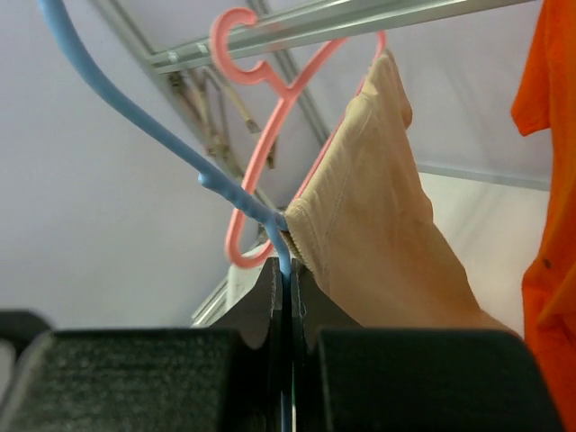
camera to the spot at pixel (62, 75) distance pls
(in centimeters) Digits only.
55.9
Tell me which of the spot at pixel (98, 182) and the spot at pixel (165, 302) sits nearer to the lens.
spot at pixel (98, 182)
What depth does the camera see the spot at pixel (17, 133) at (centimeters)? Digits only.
54.6
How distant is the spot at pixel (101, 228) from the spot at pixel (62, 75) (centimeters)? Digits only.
26.9
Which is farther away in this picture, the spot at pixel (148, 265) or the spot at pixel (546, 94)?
spot at pixel (148, 265)
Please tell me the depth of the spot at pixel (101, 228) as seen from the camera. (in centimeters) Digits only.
66.4
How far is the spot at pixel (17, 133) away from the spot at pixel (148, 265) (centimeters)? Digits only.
33.2
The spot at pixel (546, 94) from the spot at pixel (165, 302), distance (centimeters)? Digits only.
78.6
